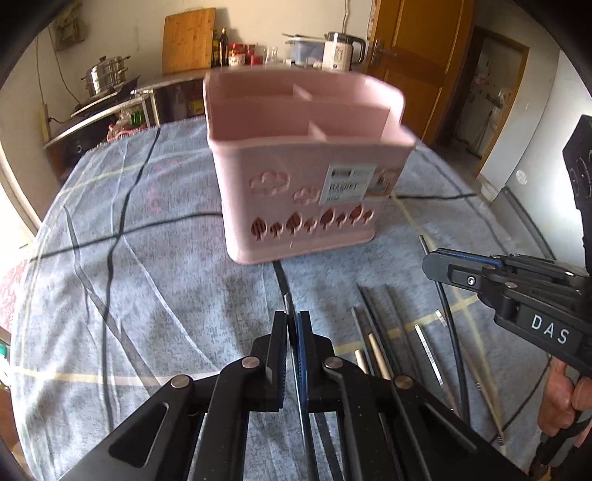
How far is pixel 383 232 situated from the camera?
0.226 metres

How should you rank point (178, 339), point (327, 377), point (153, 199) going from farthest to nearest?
point (153, 199), point (178, 339), point (327, 377)

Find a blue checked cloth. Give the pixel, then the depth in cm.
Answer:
[155, 296], 16.2 cm

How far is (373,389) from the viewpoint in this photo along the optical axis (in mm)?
69

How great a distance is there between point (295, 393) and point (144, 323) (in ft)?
0.416

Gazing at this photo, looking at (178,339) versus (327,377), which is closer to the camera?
(327,377)

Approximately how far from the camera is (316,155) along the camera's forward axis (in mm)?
126

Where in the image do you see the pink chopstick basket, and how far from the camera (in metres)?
[296, 192], 0.149 metres

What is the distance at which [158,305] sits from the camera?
0.158 m

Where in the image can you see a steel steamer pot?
[103,75]

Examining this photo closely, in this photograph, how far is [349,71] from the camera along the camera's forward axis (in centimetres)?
87.1

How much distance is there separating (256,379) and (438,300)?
18.8cm

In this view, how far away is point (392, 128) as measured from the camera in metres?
0.156

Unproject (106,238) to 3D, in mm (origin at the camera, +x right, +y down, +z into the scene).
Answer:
(-209, -23, 189)

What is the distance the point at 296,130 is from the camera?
0.149 m

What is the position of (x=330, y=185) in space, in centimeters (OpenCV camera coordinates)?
(2.6, -5.1, 15.1)

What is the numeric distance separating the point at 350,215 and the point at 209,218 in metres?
0.136

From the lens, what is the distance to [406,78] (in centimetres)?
95.4

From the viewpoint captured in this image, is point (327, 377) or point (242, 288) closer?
point (327, 377)

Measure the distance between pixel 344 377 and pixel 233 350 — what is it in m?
0.101
